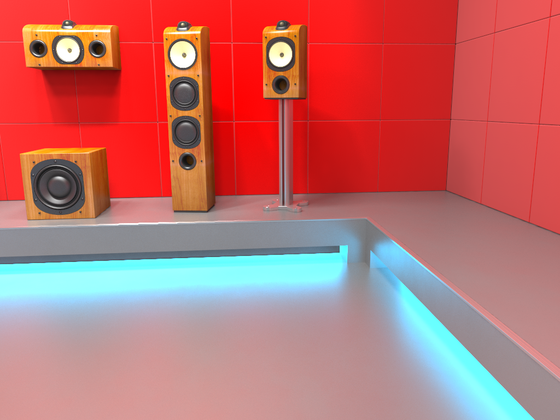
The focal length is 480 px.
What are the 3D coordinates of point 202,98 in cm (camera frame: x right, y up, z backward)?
(-42, 61, -266)

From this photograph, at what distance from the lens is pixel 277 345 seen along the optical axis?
5.73 ft

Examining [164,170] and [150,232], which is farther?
[164,170]

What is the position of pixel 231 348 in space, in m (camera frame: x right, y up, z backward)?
(-0.17, -0.49, -1.73)

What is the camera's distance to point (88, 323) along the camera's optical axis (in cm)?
194

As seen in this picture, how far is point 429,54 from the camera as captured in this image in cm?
326

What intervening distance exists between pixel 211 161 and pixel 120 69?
861 mm

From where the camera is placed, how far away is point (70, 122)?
3.14m

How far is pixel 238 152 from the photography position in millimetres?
3278

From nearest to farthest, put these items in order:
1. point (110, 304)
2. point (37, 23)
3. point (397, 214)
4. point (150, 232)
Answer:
1. point (110, 304)
2. point (150, 232)
3. point (397, 214)
4. point (37, 23)

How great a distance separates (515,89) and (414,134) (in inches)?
33.4

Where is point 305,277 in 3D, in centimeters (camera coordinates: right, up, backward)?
(13, -34, -245)

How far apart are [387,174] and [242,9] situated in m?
1.47

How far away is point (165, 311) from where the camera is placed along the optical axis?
6.73 ft

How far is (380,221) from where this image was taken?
2.55 metres

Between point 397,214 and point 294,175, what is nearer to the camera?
point 397,214

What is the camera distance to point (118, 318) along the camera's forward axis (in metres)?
1.99

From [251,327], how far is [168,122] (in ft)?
4.40

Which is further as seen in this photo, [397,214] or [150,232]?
[397,214]

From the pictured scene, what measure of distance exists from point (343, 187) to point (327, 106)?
1.86 ft

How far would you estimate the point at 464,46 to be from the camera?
3.15m

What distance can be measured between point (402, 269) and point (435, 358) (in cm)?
49

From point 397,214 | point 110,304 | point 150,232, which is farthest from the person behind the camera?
point 397,214
